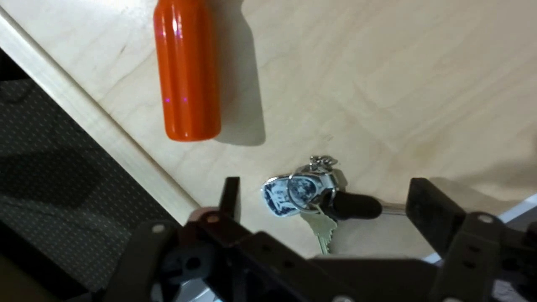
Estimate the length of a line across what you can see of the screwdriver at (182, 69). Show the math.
Actual span ≈ 2.8 cm
Endpoints: (158, 72), (218, 67)
Apparent span = √((218 - 158)² + (72 - 67)²) = 60 px
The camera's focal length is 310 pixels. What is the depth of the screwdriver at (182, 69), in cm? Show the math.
Depth = focal length × actual span / apparent span = 310 × 2.8 / 60 = 14.5 cm
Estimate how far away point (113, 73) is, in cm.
17.8
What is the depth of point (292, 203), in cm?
18.1
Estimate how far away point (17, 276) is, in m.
1.088
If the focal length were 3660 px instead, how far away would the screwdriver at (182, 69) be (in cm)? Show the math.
Depth = focal length × actual span / apparent span = 3660 × 2.8 / 60 = 170.8 cm
